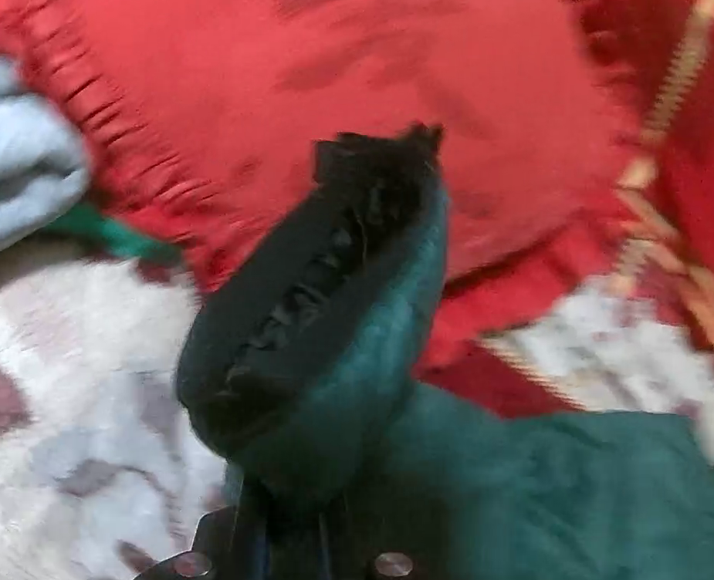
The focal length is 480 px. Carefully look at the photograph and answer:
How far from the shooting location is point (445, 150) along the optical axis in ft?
0.746

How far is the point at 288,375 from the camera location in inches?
2.92

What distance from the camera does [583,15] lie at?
0.301 meters

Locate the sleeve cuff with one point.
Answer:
(317,321)

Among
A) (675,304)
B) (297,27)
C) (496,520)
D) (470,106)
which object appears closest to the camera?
(496,520)

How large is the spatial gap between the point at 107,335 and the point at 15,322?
0.042 metres

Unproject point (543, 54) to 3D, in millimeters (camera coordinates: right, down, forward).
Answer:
(123, -153, 263)

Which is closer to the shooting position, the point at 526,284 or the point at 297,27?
the point at 297,27

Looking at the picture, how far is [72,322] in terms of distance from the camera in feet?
0.579

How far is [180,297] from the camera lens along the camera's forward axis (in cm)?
21.4

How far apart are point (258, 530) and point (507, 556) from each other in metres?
0.132

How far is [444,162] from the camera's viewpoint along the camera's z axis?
0.748 feet

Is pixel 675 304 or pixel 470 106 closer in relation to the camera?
pixel 470 106

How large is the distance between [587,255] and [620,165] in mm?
86

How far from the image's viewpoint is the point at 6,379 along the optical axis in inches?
5.79

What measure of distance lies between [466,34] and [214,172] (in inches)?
6.30

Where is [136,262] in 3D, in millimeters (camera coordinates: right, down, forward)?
(-102, -15, 206)

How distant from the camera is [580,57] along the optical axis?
0.943 feet
